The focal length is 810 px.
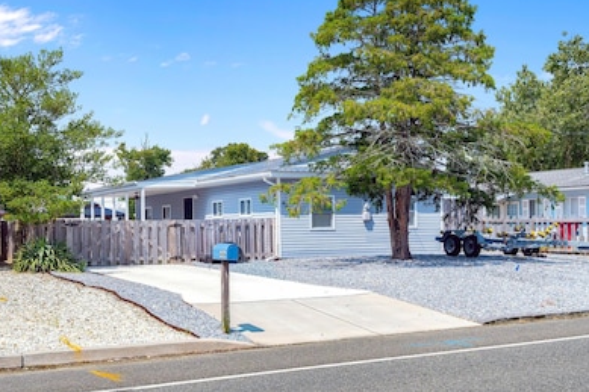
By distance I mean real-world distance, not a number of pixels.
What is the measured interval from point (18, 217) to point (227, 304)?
9.48m

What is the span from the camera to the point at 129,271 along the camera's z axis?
2089 centimetres

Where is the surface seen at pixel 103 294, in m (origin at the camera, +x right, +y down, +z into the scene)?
(-3.39, 1.75, 14.27)

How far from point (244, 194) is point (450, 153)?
325 inches

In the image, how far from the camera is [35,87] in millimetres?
20555

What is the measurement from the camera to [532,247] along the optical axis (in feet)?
79.0

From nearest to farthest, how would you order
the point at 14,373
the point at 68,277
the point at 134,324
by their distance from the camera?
the point at 14,373 < the point at 134,324 < the point at 68,277

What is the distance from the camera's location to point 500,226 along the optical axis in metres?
31.6

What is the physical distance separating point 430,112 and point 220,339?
1012 cm

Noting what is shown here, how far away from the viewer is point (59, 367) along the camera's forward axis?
9.56 metres

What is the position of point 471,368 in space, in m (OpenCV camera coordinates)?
(1.93, 1.88, 8.78)

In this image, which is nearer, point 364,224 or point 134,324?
point 134,324

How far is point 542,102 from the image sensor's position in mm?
56043

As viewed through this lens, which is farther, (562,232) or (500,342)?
(562,232)

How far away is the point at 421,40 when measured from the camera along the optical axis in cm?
2073

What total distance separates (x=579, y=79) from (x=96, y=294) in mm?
49169

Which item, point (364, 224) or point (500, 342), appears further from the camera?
point (364, 224)

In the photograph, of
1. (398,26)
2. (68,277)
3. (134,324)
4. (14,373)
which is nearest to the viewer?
(14,373)

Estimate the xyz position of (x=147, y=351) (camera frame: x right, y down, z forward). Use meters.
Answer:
(-1.88, 1.99, 10.26)

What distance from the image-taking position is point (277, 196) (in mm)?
23093

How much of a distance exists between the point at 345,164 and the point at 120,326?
1054 cm

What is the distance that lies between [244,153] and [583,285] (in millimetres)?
54172

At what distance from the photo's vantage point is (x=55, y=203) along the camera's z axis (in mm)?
19025
